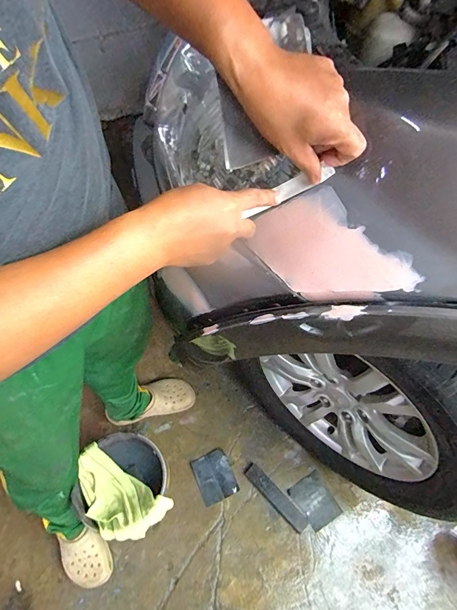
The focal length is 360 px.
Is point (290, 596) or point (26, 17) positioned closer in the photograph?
point (26, 17)

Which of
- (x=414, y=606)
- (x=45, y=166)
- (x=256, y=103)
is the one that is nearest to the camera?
(x=45, y=166)

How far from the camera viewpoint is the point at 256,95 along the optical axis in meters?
0.323

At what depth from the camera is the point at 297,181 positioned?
419 mm

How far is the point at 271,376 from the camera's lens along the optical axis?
1.090 meters

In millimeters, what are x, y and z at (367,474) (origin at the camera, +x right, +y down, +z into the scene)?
(391, 476, 1003)

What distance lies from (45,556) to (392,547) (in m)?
1.029

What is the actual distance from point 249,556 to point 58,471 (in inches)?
27.44

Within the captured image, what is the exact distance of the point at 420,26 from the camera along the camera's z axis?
513 millimetres

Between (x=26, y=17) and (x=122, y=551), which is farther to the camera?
(x=122, y=551)

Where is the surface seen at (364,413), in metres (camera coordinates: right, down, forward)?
(0.332, 0.266, 0.872)

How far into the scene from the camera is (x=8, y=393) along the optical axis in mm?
481

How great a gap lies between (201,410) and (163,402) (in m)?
0.148

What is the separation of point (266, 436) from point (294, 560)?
35.4 centimetres

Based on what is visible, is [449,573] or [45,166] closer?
[45,166]

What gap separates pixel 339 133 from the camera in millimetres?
332

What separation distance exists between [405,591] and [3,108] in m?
1.434

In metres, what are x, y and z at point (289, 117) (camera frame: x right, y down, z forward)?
(0.056, -0.172, 0.327)

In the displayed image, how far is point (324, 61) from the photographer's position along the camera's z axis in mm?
338

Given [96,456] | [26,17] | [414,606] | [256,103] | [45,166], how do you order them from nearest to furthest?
1. [26,17]
2. [45,166]
3. [256,103]
4. [96,456]
5. [414,606]

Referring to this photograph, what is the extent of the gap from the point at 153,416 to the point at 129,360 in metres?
0.456

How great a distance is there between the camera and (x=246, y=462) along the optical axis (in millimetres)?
1165

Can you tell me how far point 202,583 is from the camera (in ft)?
3.338
